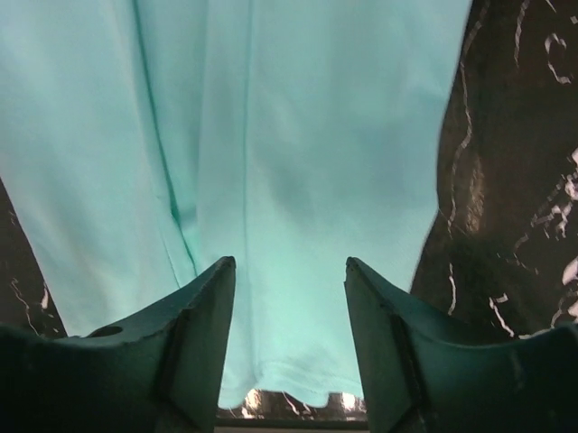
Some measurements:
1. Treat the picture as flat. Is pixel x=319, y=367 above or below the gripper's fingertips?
below
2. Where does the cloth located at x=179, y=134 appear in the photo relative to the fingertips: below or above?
above
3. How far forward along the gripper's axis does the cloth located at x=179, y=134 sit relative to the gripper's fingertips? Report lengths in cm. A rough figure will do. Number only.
7
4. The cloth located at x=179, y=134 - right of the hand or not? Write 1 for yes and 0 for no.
0
